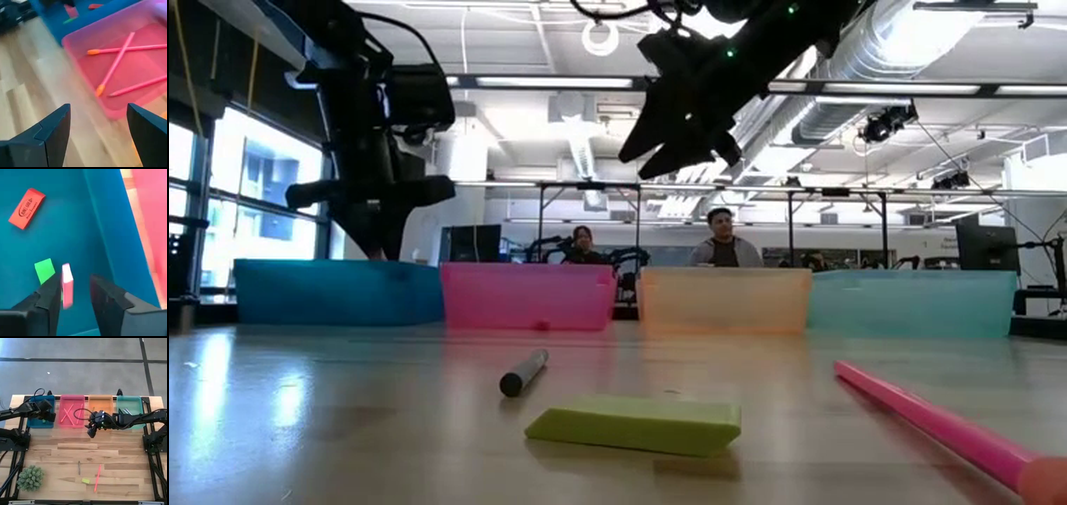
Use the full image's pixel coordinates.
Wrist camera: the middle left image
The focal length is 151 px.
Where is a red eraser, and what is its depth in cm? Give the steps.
Position in the image: (26, 208)
Edge pixels: (15, 226), (38, 191)
Span in the image = sqrt((38 - 15)^2 + (226 - 191)^2) = 42 px
True span ≈ 4.8 cm
Depth = focal length * true span / span in the image = 151 * 4.8 / 42 = 17.3 cm
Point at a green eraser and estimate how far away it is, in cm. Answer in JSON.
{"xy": [44, 270], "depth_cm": 17.2}
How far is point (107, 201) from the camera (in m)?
0.148
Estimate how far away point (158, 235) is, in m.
0.177
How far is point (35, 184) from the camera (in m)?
0.182
